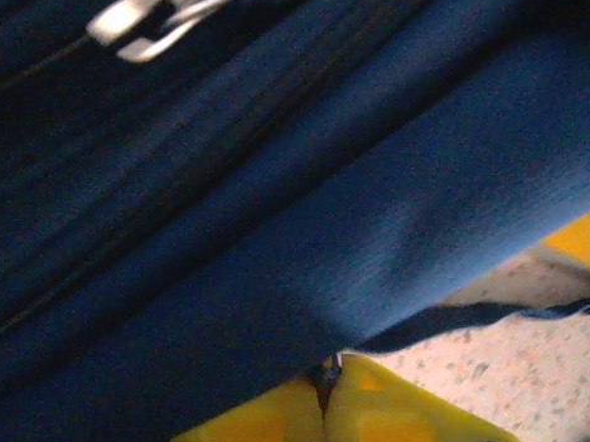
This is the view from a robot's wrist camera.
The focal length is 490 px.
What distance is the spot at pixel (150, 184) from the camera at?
99 millimetres
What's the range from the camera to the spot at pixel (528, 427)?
167 millimetres
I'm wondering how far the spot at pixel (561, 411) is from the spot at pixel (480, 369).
35 millimetres
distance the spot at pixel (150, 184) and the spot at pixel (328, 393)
53 millimetres
